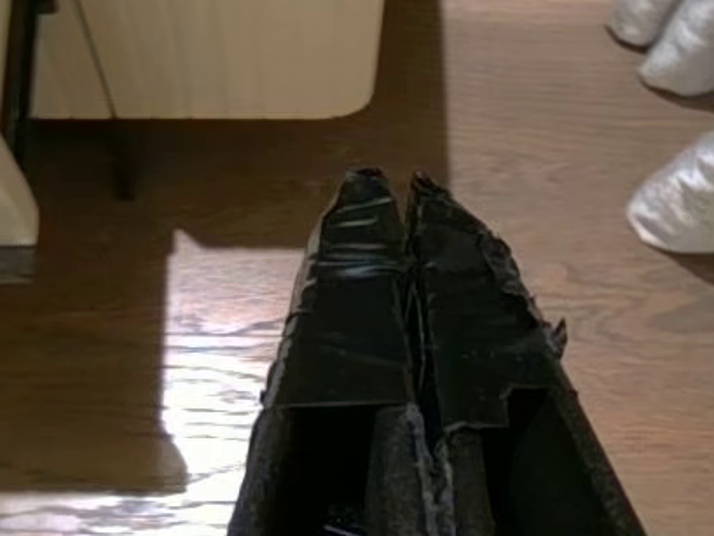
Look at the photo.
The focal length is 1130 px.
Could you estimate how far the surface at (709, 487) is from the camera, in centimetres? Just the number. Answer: 67.6
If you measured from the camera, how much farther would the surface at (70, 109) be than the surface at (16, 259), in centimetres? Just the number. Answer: 16.3
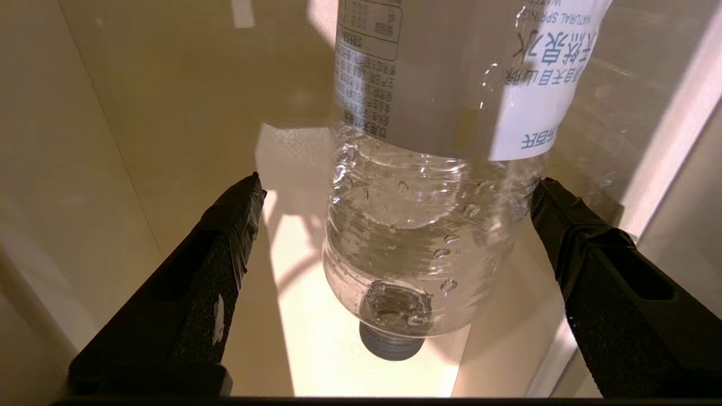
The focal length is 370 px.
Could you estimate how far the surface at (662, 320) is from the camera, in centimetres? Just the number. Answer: 7.1
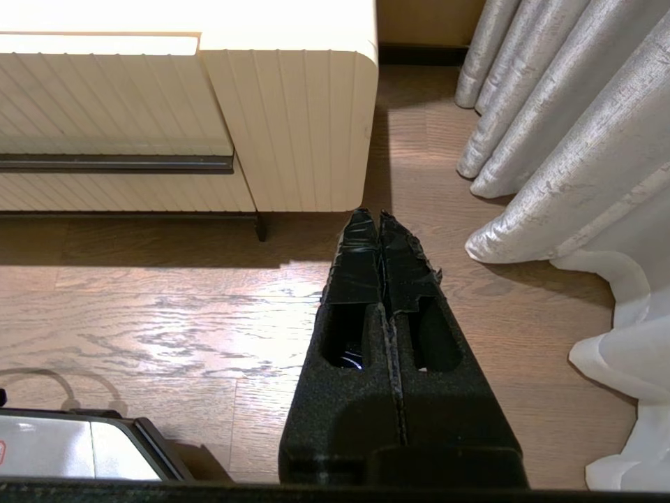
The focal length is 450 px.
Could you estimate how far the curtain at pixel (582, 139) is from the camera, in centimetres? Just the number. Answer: 42.5
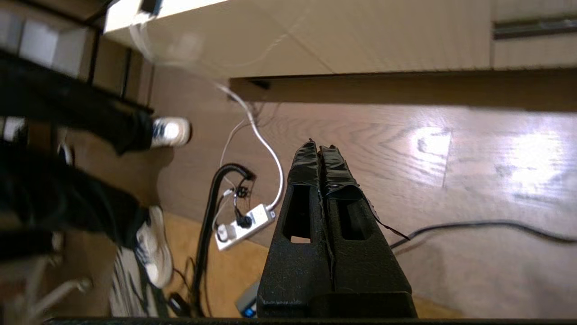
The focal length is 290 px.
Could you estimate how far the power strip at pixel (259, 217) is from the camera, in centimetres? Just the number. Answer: 85.2
